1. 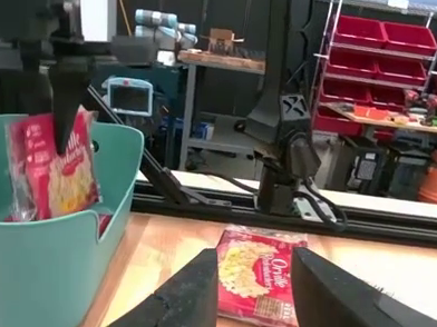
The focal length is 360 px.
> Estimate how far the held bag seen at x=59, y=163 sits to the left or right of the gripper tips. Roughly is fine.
left: 15 centimetres
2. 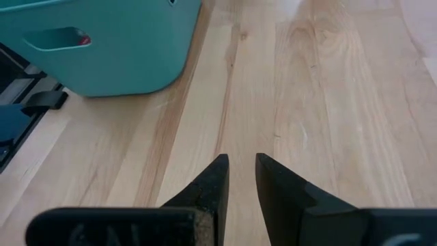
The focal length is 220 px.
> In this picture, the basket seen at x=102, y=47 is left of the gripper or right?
left
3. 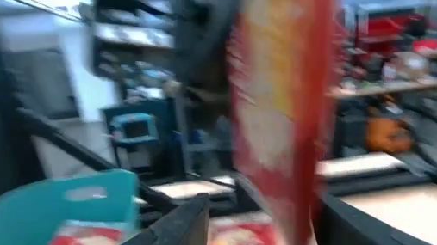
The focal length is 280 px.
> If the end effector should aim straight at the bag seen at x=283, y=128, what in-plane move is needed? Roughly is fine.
right: 1 centimetre and up: 3 centimetres
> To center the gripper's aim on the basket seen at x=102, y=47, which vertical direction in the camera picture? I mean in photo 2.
up
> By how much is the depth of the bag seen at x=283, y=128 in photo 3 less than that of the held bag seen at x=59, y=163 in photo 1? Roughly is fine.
22 centimetres
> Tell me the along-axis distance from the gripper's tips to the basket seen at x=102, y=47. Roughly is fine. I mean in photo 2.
about 10 centimetres
